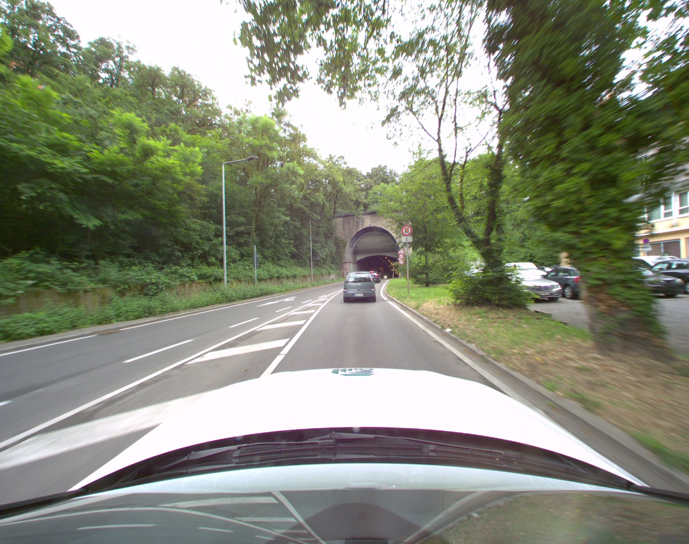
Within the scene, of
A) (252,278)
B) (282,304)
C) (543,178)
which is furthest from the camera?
(252,278)

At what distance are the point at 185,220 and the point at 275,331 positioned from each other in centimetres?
1172

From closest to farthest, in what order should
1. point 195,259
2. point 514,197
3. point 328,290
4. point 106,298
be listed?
point 514,197
point 106,298
point 195,259
point 328,290

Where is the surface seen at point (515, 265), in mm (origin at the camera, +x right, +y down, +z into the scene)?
(4995, -138, 7774)

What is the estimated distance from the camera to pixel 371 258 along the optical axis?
6647 centimetres

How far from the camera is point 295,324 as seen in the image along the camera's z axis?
7.80 metres

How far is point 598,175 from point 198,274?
16.3 metres

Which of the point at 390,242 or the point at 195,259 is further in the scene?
the point at 390,242

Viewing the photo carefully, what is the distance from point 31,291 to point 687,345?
52.2ft

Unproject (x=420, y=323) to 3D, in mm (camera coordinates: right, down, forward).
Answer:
(2094, 1533, 7598)

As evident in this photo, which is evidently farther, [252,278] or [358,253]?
[358,253]

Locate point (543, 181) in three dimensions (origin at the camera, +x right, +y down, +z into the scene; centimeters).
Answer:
(255, -115, 339)

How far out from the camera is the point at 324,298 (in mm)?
15633

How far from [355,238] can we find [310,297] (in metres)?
37.6

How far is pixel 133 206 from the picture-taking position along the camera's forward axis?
1228 cm

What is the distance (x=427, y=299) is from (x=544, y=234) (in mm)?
7964

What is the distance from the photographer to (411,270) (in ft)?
64.3

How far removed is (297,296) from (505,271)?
13.5 m

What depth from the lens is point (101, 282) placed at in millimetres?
9658

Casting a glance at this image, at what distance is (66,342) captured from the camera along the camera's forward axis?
6.49m

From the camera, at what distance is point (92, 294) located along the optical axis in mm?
9064

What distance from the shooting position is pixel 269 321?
27.9ft

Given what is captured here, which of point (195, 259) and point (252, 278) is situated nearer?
point (195, 259)
